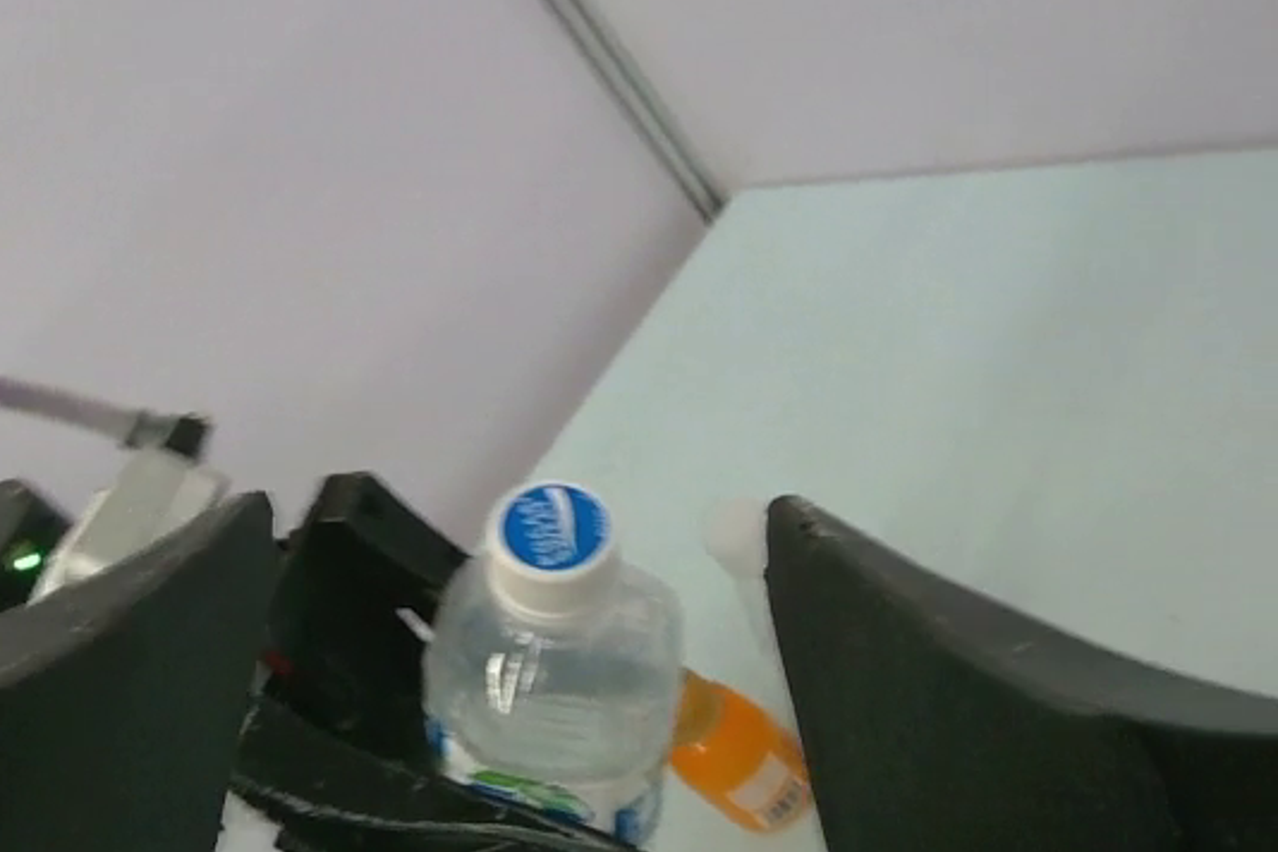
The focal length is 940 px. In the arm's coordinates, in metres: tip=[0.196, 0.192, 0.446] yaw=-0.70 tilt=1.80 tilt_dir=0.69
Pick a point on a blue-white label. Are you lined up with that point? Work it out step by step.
Blue-white label: at (554, 527)
Where the gripper would land if lowered vertically: below the image
Gap right in the image ≈ -0.026 m
Gap up in the image ≈ 0.054 m
Image right, in the arm's axes = (cos(yaw), sin(yaw)) = (cos(-0.70), sin(-0.70)) = (0.765, -0.644)
Image up, in the arm's axes = (-sin(yaw), cos(yaw)) = (0.644, 0.765)
Move = gap right · image right + gap up · image up = -0.026 · (0.765, -0.644) + 0.054 · (0.644, 0.765) = (0.015, 0.058) m
Target = tip + move = (0.196, 0.192) + (0.015, 0.058) = (0.211, 0.250) m
Distance to move = √(0.015² + 0.058²) = 0.060 m
Lined up (within 0.02 m)? 0.060 ≥ 0.02, so no
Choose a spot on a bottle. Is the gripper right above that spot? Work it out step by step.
Bottle: at (554, 654)
Where the gripper would land if lowered vertically: below the image
Gap right in the image ≈ -0.045 m
Gap up in the image ≈ 0.042 m
Image right, in the arm's axes = (cos(yaw), sin(yaw)) = (cos(-0.70), sin(-0.70)) = (0.765, -0.644)
Image up, in the arm's axes = (-sin(yaw), cos(yaw)) = (0.644, 0.765)
Move = gap right · image right + gap up · image up = -0.045 · (0.765, -0.644) + 0.042 · (0.644, 0.765) = (-0.007, 0.061) m
Target = tip + move = (0.196, 0.192) + (-0.007, 0.061) = (0.189, 0.253) m
Distance to move = √((-0.007)² + 0.061²) = 0.061 m
Lined up (within 0.02 m)? 0.061 ≥ 0.02, so no
